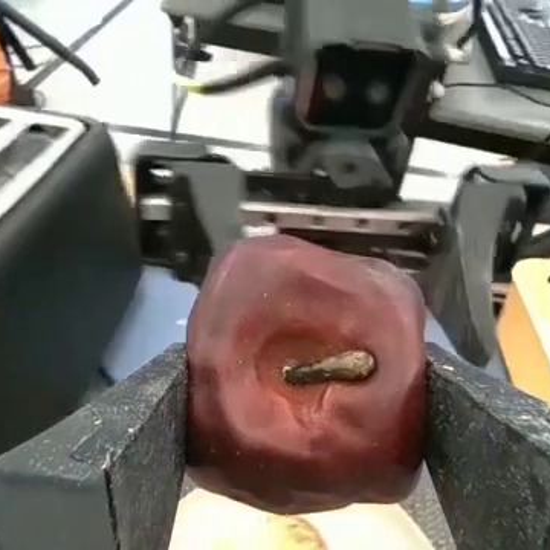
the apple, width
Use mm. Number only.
44
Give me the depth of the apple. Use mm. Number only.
90
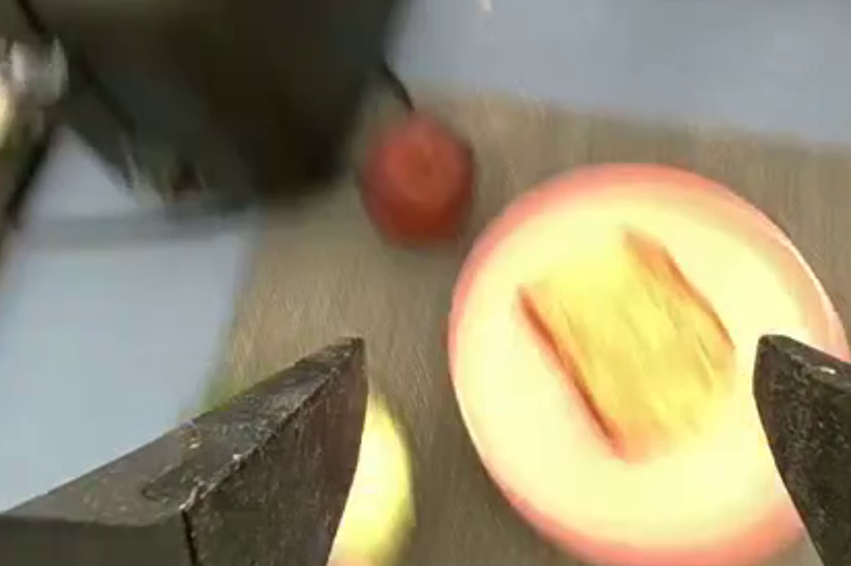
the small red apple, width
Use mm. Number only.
57
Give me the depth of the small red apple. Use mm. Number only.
324
